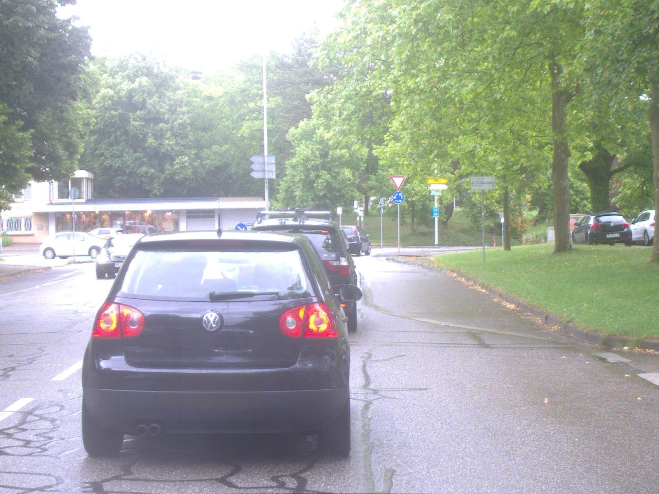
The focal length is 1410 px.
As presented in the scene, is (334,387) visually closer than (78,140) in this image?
Yes

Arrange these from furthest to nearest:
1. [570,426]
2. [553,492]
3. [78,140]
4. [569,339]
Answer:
[78,140]
[569,339]
[570,426]
[553,492]

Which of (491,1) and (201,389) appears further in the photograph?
(491,1)

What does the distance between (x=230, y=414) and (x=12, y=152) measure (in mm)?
45979

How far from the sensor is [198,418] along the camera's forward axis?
27.4 ft

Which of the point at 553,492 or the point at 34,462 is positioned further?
the point at 34,462

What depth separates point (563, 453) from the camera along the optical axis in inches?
374

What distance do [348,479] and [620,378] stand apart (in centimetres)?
627

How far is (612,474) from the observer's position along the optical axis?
8844 mm

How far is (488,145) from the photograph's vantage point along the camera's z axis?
54.1m

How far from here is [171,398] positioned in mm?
8508

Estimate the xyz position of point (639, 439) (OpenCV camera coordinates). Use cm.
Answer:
(222, 137, 1013)

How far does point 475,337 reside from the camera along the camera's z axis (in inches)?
765

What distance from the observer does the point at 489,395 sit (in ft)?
41.4

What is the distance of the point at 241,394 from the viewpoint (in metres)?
8.45

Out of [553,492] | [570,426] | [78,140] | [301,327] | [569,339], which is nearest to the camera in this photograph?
[553,492]

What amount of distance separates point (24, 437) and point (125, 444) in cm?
124

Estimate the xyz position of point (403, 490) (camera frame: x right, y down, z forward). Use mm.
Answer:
(434, 1408, 8237)

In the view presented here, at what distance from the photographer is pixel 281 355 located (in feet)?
27.9

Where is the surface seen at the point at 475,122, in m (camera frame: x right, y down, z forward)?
(5.01, -4.27, 48.51)

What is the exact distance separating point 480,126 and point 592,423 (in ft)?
128

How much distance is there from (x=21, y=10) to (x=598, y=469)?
16.7 metres

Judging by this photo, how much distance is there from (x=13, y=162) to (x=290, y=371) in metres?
46.2
